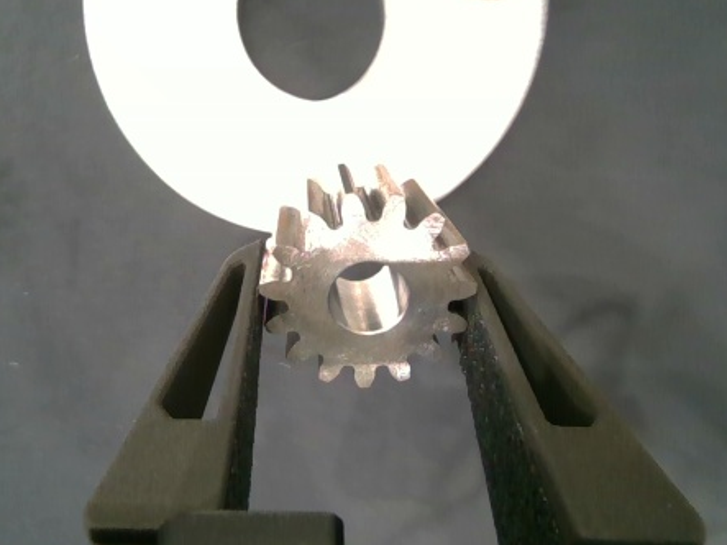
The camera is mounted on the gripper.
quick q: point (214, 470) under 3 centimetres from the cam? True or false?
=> false
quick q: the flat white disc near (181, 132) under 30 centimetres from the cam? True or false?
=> true
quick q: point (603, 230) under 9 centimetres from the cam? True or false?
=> false
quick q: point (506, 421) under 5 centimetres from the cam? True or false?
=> false
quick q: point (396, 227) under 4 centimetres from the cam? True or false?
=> false
